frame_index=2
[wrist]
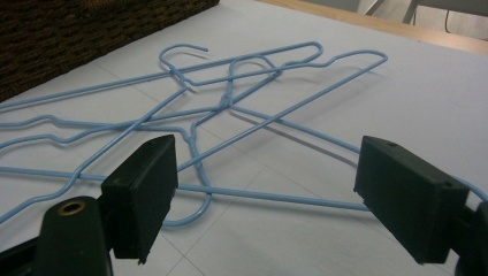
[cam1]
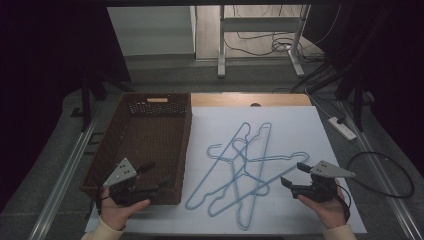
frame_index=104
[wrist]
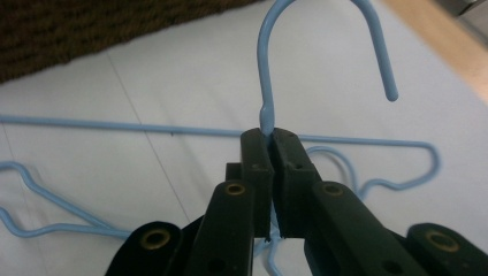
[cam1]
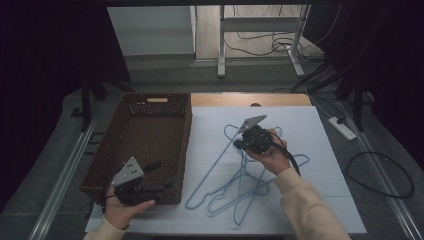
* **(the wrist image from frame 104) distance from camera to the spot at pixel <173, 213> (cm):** 18
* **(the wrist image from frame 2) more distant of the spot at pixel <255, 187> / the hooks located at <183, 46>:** hooks located at <183, 46>
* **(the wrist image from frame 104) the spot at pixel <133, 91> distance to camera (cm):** 21
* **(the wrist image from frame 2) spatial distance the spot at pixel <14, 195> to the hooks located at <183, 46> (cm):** 26
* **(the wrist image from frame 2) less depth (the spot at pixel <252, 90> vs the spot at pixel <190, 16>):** spot at pixel <252, 90>
